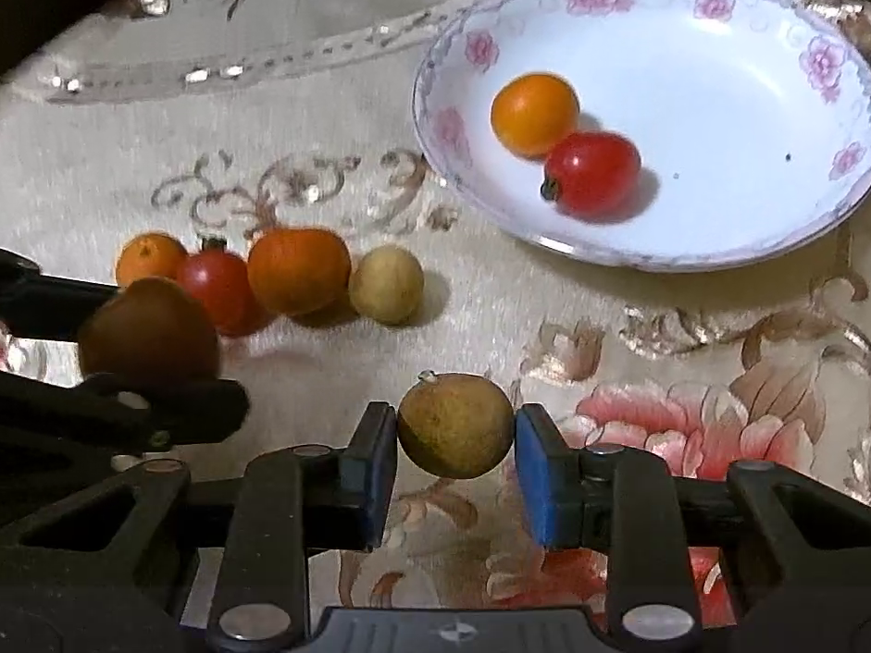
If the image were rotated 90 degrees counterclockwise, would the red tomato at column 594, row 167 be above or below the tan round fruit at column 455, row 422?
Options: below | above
above
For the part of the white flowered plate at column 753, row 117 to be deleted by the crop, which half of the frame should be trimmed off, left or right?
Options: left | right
right
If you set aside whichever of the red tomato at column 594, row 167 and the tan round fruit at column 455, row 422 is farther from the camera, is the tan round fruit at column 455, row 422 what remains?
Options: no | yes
yes
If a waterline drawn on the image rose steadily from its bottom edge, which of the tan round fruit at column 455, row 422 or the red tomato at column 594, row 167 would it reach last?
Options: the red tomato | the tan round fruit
the red tomato
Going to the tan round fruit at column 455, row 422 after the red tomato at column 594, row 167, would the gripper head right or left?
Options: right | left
left
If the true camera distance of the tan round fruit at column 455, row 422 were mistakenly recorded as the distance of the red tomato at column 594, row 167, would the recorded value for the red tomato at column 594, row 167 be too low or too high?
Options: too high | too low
too low
